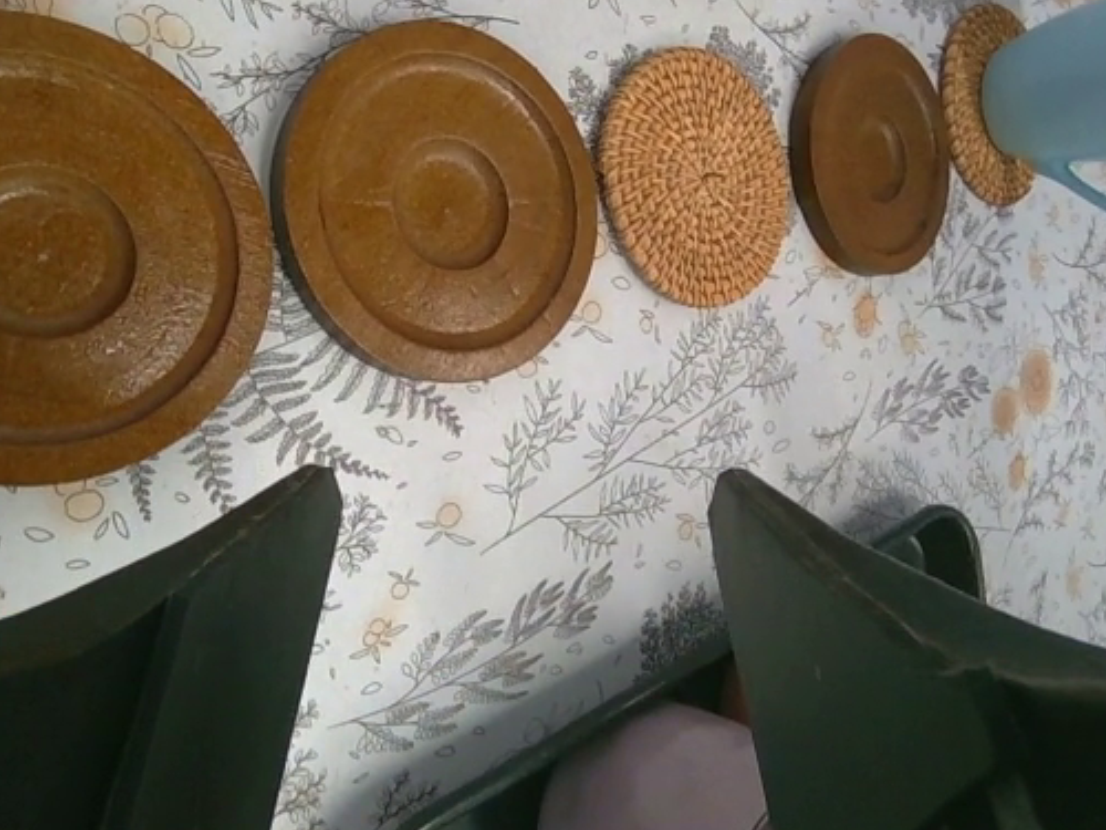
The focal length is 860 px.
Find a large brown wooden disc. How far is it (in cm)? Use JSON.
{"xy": [54, 264], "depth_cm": 20.6}
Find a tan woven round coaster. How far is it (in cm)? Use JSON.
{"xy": [693, 151], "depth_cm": 32.7}
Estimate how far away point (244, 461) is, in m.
0.238
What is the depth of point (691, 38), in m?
0.333
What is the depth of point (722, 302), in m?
0.336
